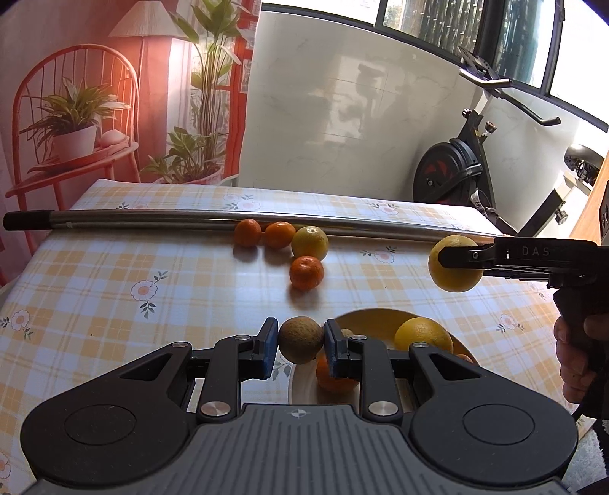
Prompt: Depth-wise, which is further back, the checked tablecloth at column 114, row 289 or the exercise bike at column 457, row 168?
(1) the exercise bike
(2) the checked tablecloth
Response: 1

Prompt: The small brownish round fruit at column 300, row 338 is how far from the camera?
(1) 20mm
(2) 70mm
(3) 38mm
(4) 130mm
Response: 4

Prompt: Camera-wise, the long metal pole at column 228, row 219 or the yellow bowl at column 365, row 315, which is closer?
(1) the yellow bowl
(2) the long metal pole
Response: 1

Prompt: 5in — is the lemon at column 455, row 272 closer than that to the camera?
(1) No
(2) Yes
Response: 1

